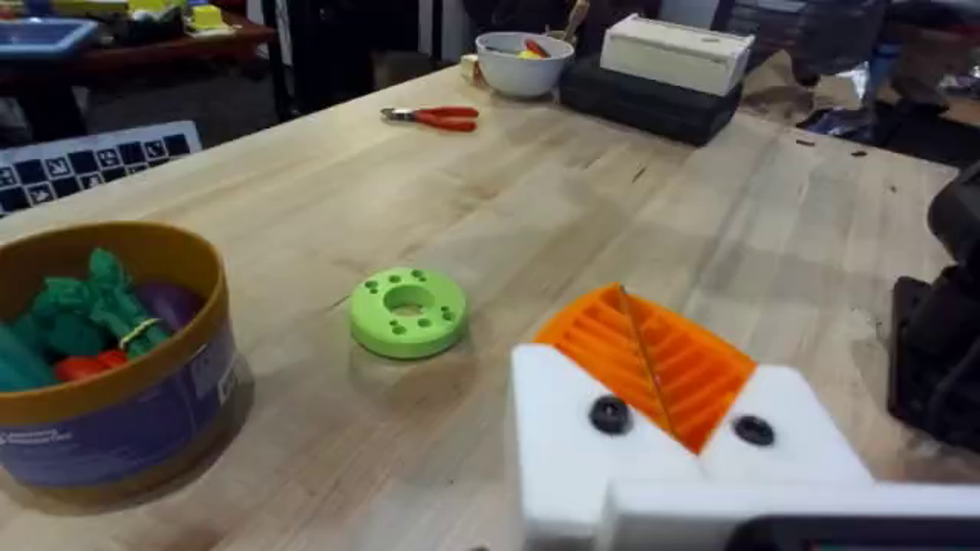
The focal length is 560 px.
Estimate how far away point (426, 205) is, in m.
0.57
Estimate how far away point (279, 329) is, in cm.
40.9
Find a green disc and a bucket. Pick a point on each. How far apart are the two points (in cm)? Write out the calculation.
Green disc: pixel (406, 300), depth ≈ 43.3 cm
Bucket: pixel (107, 433), depth ≈ 25.4 cm
Offset across the image ≈ 12.3 cm
Depth offset = 43.3 - 25.4 = 17.9 cm
Total distance = √(offset across the image² + depth offset²) = √(12.3² + 17.9²) = 21.7 cm
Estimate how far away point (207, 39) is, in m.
1.37
